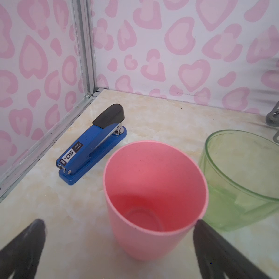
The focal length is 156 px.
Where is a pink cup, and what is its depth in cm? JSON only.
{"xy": [153, 193], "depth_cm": 18.6}
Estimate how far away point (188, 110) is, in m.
0.378
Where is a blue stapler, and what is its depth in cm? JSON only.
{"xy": [91, 144], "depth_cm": 24.3}
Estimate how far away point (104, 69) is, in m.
0.477
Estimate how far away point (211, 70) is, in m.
0.380
